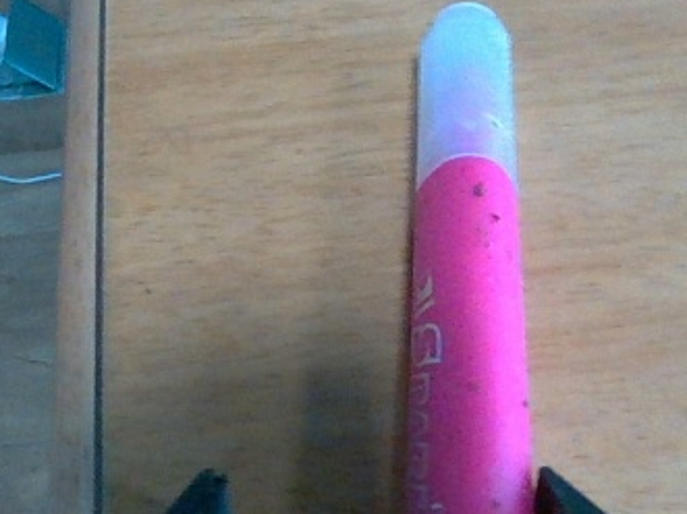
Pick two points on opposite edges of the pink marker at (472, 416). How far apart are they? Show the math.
Real size ~ 1.6 cm
Opposite edges: (405, 416), (530, 416)
Size in pixels = 530 - 405 = 125 px
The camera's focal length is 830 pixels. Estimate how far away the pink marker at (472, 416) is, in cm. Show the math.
Depth = focal length * real size / size in pixels = 830 * 1.6 / 125 = 10.6 cm
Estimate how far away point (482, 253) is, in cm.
11.6
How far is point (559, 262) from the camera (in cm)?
13.0
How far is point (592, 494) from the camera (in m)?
0.110
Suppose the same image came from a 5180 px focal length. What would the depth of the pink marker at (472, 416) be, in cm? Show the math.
Depth = focal length * real size / size in pixels = 5180 * 1.6 / 125 = 66.3 cm
